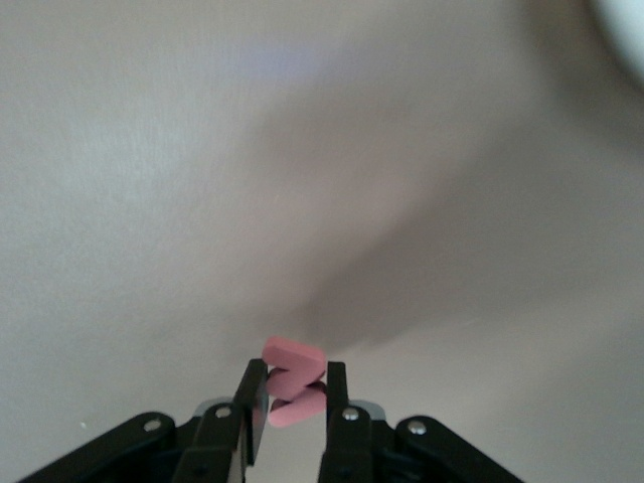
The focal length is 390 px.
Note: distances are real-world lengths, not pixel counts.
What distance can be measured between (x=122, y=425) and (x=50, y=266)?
107mm

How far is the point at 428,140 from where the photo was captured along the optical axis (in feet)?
0.552

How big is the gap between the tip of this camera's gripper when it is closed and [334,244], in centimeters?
6.4

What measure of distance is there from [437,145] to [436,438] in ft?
0.383

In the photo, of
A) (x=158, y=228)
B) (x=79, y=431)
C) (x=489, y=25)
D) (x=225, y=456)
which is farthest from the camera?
(x=79, y=431)

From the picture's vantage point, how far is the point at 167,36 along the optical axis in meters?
0.154

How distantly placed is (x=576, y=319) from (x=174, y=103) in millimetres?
217

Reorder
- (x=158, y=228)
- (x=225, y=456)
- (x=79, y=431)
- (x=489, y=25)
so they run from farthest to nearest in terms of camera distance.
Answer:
1. (x=79, y=431)
2. (x=158, y=228)
3. (x=489, y=25)
4. (x=225, y=456)

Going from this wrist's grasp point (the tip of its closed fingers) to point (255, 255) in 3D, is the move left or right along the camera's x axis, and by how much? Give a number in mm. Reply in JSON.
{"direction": "left", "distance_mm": 21}

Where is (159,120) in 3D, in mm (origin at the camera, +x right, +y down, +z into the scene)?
(-70, -52, 163)

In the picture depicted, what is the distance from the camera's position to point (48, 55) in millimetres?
155

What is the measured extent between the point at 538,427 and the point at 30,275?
0.900 feet

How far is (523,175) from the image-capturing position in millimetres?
174

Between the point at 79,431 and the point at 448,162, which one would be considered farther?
the point at 79,431

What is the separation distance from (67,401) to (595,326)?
0.906ft

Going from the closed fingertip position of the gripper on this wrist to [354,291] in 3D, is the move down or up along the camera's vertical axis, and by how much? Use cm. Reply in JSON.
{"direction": "up", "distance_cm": 3.7}

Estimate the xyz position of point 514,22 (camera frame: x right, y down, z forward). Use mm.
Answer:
(76, -89, 155)

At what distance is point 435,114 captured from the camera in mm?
165

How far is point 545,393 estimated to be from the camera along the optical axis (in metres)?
0.209

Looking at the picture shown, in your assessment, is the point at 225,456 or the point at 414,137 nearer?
the point at 225,456

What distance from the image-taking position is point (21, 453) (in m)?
0.210

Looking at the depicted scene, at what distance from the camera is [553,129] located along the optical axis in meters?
0.168

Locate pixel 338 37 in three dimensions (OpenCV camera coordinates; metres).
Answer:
(0.006, -0.083, 0.156)

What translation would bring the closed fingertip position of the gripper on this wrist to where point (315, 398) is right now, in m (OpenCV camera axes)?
(0.007, 0.000, -0.014)

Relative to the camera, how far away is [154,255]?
180mm

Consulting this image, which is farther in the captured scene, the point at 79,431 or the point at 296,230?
the point at 79,431
